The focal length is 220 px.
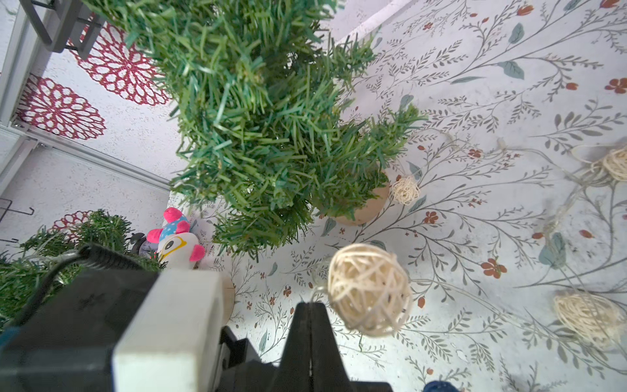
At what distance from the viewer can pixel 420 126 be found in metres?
0.328

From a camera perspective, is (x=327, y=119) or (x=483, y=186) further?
(x=483, y=186)

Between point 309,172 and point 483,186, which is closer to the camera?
point 309,172

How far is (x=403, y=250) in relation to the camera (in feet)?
0.932

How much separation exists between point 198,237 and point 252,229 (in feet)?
1.673

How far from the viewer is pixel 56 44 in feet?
1.159

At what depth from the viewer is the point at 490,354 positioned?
0.683 feet

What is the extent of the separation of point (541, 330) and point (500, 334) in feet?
0.101

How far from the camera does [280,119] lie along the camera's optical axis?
0.140 meters

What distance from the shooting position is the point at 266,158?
0.134 meters

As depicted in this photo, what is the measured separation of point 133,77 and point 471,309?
2.546 feet

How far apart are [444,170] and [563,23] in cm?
21.1

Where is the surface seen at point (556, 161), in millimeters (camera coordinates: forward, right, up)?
(226, 254, 29)

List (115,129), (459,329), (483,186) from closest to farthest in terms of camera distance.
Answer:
(459,329) < (483,186) < (115,129)

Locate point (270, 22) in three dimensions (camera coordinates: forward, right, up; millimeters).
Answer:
(122, -23, 88)

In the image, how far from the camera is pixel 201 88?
117 millimetres

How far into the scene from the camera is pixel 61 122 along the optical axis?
2.024ft

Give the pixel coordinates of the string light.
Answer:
(369, 288)
